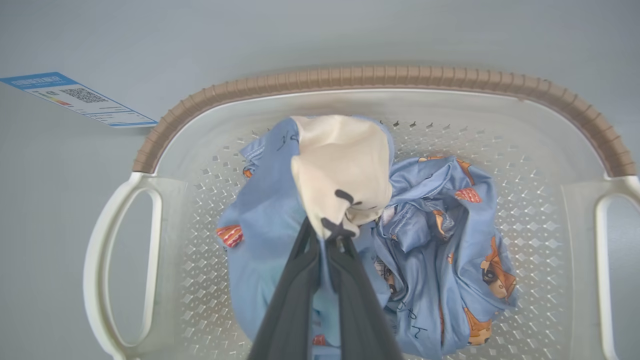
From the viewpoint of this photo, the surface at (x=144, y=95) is 20.3cm away.
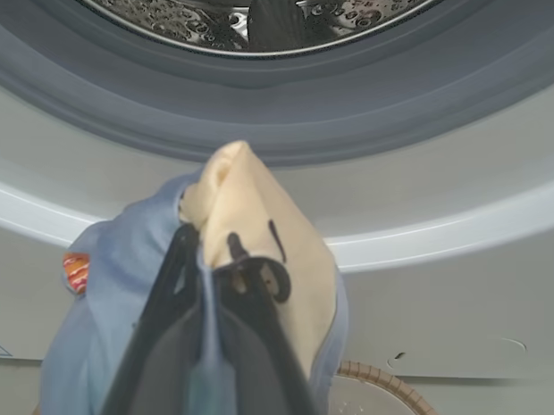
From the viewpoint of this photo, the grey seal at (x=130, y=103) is 20.1cm away.
